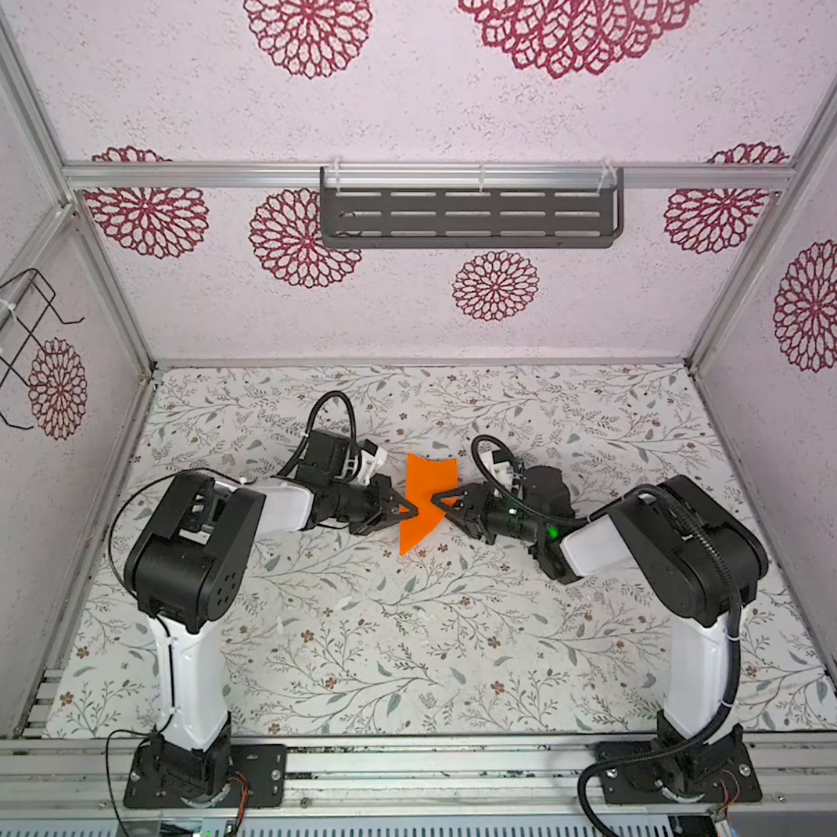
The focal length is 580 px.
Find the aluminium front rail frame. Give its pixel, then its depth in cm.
(6, 776), 76.5 cm
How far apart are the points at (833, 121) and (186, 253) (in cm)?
107.0
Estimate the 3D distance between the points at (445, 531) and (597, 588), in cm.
25.5
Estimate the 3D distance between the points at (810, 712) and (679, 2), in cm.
98.7
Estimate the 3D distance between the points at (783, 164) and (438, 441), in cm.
73.9
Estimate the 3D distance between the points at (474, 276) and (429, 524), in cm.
49.8
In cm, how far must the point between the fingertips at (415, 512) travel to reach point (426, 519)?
2.3
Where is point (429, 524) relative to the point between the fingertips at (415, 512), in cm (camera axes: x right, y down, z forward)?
2.3, 1.7, -1.1
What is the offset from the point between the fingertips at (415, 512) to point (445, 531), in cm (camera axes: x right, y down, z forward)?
5.0, 3.3, 1.1
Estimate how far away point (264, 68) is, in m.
0.838
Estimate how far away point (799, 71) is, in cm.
85.0
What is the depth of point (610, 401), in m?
1.183
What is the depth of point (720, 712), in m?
0.618
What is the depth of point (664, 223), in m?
1.043
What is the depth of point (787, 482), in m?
1.009
